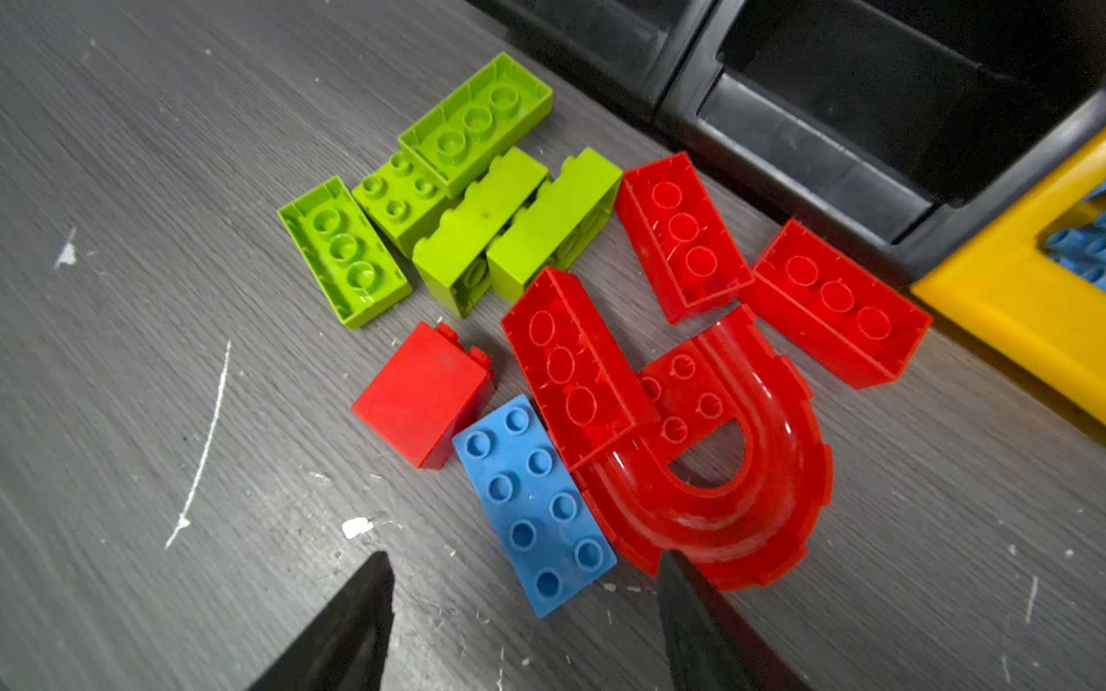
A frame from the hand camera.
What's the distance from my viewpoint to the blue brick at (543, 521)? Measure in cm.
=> About 13.4 centimetres.
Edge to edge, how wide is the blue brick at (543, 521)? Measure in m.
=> About 0.031 metres.
